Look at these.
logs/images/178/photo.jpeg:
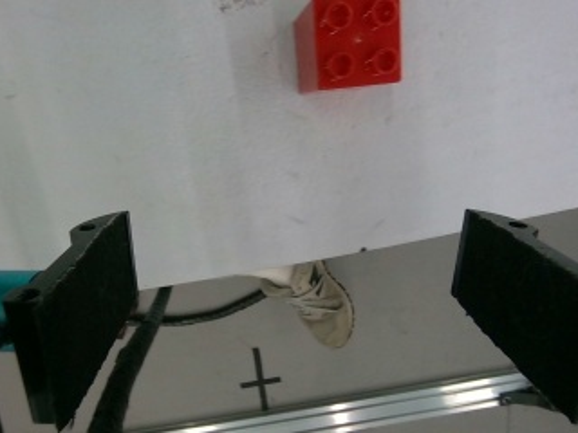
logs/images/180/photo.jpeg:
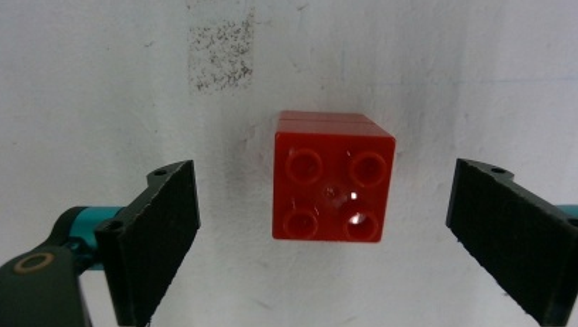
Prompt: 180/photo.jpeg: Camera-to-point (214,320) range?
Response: 151 mm or so.

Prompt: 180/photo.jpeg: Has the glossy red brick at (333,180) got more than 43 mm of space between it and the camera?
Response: Yes

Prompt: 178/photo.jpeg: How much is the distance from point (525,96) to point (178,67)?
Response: Just about 169 mm.

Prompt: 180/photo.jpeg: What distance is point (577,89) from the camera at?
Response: About 116 mm.

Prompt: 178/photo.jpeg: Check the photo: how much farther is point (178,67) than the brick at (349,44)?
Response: Estimated 30 mm.

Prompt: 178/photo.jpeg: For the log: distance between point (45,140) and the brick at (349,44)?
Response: It's about 139 mm.

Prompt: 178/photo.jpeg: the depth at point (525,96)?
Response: Somewhere near 205 mm.

